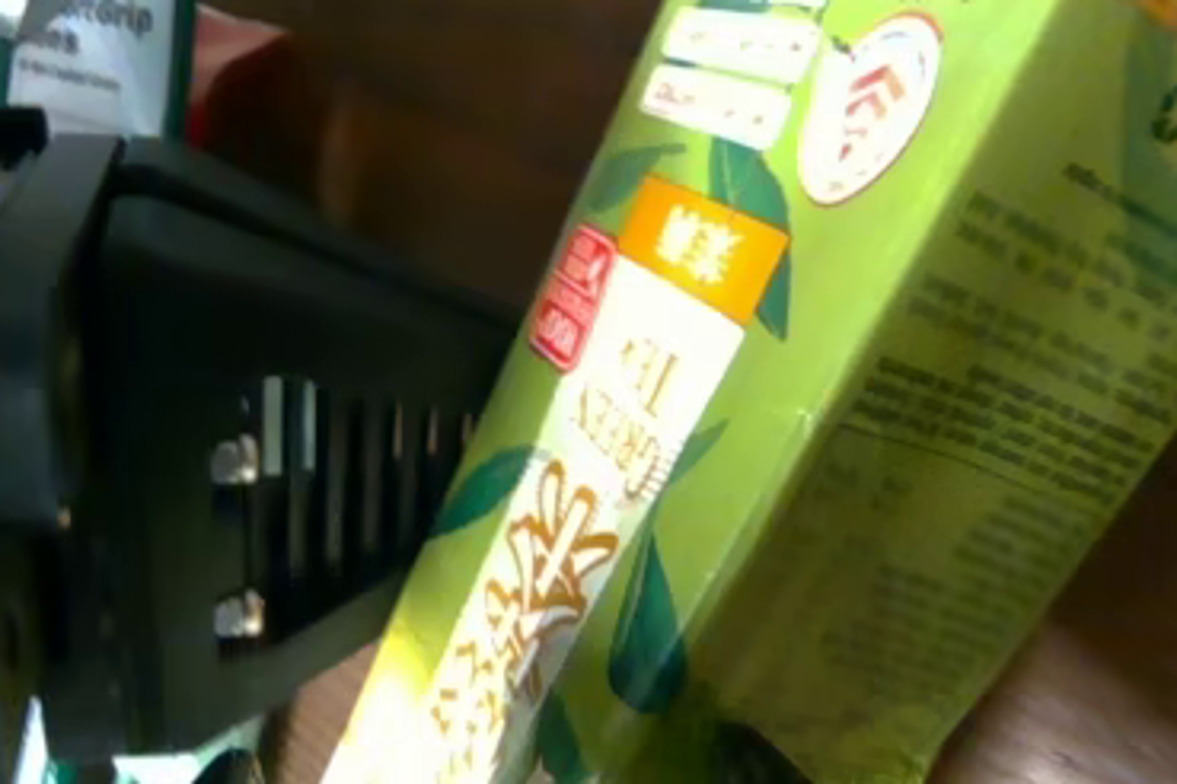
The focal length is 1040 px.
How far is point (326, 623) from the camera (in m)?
0.133
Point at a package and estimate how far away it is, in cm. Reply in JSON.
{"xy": [980, 167], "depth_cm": 7.5}
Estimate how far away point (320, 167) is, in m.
0.222
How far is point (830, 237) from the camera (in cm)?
8.4
